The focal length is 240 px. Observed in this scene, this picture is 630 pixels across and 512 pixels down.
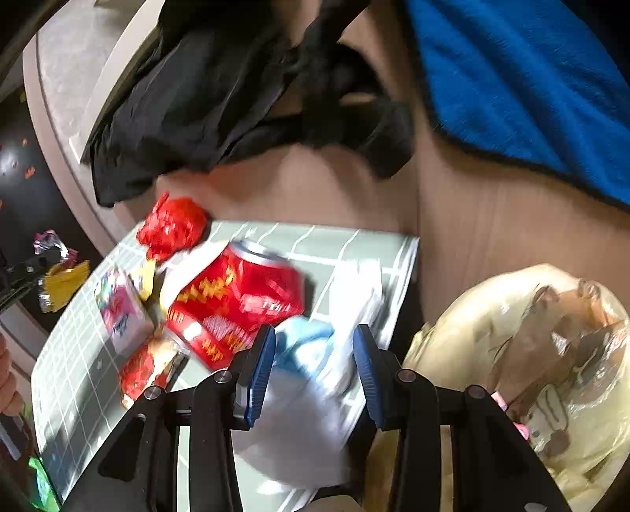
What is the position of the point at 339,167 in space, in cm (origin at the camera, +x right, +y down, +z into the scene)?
(2.1, -8.4, 19.2)

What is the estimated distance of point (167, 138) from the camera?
0.193m

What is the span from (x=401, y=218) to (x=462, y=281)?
90mm

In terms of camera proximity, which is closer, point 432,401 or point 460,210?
point 432,401

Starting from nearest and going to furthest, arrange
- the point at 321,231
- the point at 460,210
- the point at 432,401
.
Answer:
the point at 432,401, the point at 460,210, the point at 321,231

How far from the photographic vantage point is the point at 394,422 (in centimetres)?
6.2

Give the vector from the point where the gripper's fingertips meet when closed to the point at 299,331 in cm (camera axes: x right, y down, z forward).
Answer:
(-0.9, 0.1, 1.1)

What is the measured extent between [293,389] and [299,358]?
21 millimetres

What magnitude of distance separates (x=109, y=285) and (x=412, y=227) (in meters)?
0.332

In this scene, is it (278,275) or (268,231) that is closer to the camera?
(278,275)

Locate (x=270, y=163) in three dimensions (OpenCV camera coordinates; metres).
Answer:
(-0.042, -0.102, 0.221)

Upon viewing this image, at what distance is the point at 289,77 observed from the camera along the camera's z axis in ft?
0.430

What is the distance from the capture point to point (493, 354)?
0.154 metres

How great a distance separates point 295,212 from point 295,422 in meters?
0.199

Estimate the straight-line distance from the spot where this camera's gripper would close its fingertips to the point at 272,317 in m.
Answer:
0.043

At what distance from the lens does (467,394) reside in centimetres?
6.3

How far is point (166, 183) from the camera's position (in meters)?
0.338

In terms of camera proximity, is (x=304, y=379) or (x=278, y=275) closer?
(x=304, y=379)

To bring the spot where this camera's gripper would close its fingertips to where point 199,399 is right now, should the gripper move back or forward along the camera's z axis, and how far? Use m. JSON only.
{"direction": "back", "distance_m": 0.067}

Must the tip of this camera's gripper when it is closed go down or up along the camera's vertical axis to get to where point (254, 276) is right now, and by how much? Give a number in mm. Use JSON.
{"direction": "up", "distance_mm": 30}

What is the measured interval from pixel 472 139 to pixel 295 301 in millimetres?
163

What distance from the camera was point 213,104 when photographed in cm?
16.7

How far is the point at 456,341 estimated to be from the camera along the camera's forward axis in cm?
12.7

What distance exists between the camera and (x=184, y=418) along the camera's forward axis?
6.3 cm

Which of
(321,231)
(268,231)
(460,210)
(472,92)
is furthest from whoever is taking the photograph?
(268,231)

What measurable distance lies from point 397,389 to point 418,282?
0.600 ft

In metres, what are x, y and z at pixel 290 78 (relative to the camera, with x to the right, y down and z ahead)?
(-0.016, -0.131, 0.131)
